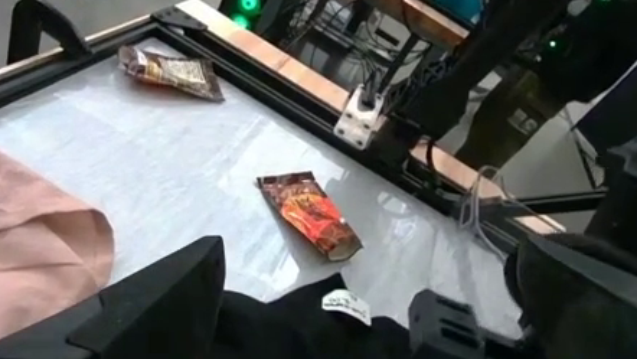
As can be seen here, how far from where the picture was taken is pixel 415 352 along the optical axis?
24.1cm

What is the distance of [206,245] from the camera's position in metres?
0.098

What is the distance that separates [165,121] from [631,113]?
4.051 m

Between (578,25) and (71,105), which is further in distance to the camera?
(578,25)

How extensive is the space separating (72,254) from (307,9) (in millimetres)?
2533

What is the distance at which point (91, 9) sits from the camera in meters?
2.280

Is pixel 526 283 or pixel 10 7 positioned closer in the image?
pixel 526 283

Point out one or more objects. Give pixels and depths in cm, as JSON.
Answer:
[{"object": "spice packet", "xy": [307, 215], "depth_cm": 52.0}]

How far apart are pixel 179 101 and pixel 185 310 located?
528 millimetres

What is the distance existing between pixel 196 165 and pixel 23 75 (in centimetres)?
19.0

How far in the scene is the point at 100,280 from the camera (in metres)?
0.354

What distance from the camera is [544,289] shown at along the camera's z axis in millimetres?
92

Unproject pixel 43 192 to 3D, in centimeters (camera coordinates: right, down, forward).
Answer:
(-21.0, 1.0, 36.3)

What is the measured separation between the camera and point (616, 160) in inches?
9.78

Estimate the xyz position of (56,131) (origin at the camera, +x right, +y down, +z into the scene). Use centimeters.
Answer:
(-25.1, -4.6, 45.4)

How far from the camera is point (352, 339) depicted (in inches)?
16.04

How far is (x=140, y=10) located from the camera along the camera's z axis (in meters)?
2.480

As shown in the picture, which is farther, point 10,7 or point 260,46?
point 10,7
